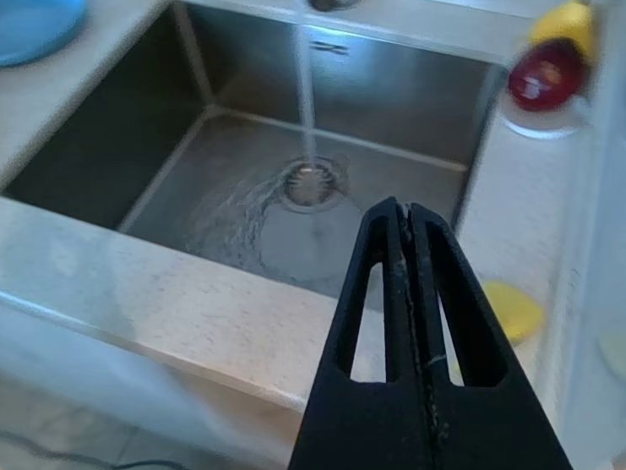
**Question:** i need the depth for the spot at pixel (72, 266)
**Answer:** Roughly 56.8 cm from the viewpoint.

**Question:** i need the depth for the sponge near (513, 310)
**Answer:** Roughly 49.5 cm from the viewpoint.

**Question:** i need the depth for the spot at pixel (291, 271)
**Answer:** Roughly 81.7 cm from the viewpoint.

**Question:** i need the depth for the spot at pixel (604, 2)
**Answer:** Roughly 72.3 cm from the viewpoint.

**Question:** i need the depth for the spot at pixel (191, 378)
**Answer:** Roughly 51.8 cm from the viewpoint.

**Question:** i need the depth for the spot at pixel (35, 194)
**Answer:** Roughly 69.7 cm from the viewpoint.

